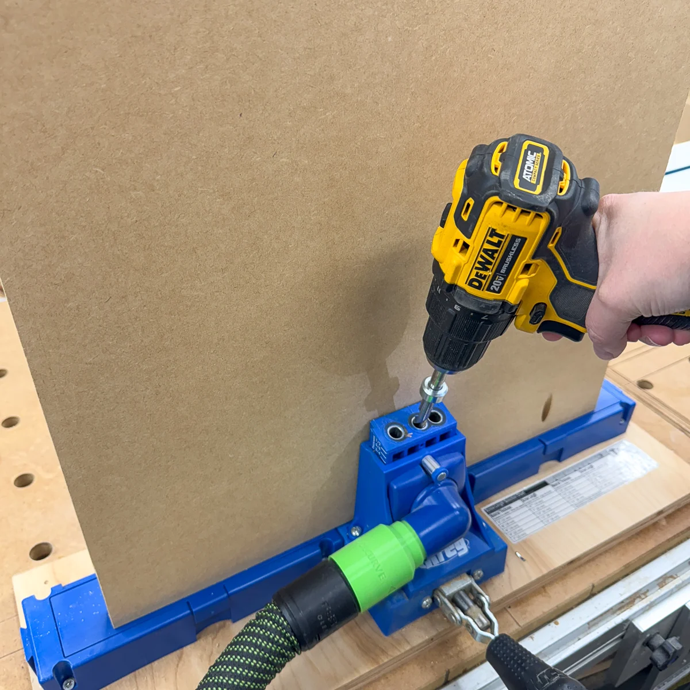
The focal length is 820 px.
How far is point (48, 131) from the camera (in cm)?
48.2
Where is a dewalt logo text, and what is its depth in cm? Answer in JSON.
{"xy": [486, 259], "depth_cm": 56.8}
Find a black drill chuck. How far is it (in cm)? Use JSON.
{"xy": [460, 324], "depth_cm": 60.8}
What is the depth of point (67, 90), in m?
0.477
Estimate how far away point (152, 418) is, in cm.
60.4
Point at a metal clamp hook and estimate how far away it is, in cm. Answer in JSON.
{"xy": [468, 608], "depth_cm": 71.9}
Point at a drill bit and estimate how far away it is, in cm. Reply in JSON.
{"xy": [430, 395], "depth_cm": 70.0}
